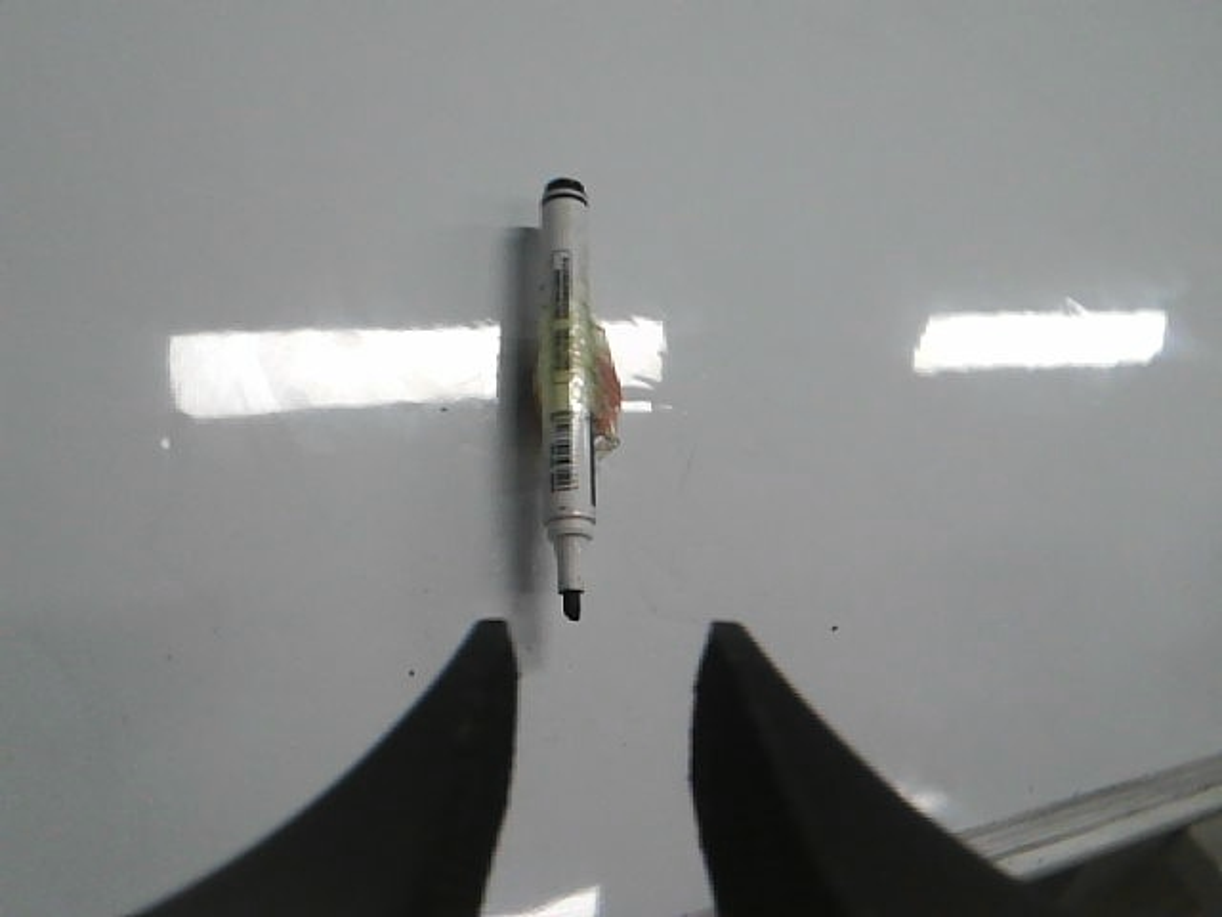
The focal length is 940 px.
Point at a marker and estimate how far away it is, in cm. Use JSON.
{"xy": [569, 339], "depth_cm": 26.5}
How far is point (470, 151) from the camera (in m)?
0.295
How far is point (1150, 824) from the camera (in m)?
0.331
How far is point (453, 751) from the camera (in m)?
0.081
